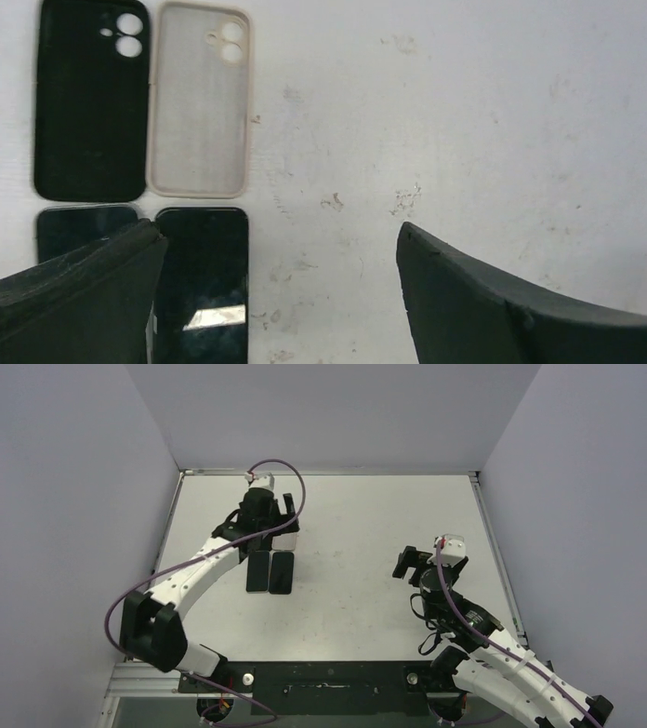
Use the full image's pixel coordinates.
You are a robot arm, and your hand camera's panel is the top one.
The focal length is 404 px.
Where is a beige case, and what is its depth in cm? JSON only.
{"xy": [202, 98], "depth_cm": 31.8}
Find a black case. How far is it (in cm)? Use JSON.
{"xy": [90, 96], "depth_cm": 29.3}
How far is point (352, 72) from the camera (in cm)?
35.4
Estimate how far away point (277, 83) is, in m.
0.336
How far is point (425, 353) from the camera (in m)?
0.116
